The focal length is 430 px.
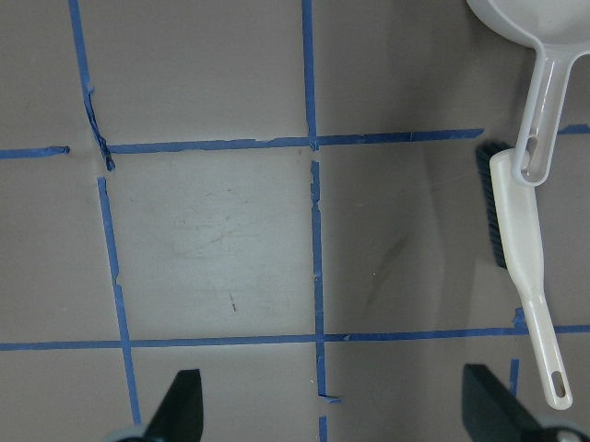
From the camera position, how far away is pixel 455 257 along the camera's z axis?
0.497m

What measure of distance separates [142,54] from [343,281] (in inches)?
13.11

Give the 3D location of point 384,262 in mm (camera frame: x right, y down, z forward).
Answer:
(102, 47, 500)

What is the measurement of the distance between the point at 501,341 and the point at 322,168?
306 millimetres

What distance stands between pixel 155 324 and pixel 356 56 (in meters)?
0.387

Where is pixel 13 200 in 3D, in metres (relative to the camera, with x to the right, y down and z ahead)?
(-0.325, -0.026, 0.487)

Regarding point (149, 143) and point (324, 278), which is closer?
point (149, 143)

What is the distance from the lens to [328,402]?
546 millimetres

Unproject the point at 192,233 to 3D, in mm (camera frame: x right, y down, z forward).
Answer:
(-122, 12, 495)

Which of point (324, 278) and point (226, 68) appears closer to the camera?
point (226, 68)

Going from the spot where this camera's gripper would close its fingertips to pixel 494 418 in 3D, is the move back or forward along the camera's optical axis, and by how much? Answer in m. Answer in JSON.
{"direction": "back", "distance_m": 0.036}

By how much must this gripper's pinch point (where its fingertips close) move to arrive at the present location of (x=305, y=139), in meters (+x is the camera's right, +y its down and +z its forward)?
(-0.003, -0.149, 0.307)

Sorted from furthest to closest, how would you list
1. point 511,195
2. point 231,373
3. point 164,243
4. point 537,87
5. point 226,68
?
point 231,373, point 164,243, point 226,68, point 511,195, point 537,87

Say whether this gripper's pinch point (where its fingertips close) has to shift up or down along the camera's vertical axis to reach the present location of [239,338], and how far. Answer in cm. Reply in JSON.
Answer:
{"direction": "down", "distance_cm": 8.5}

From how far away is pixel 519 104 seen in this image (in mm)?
454

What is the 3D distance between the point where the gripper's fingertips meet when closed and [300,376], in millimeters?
401

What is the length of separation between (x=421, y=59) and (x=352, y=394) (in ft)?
1.330

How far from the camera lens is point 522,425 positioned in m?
0.111

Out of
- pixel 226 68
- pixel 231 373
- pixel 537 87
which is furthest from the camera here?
pixel 231 373

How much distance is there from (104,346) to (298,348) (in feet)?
0.790

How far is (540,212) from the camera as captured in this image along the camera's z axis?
1.582 ft

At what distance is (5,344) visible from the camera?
1.746 ft

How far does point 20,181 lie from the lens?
482 millimetres

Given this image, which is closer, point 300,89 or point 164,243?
point 300,89

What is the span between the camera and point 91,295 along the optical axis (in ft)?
1.689

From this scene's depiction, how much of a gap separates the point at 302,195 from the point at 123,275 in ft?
0.766

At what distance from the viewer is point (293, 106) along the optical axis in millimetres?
459
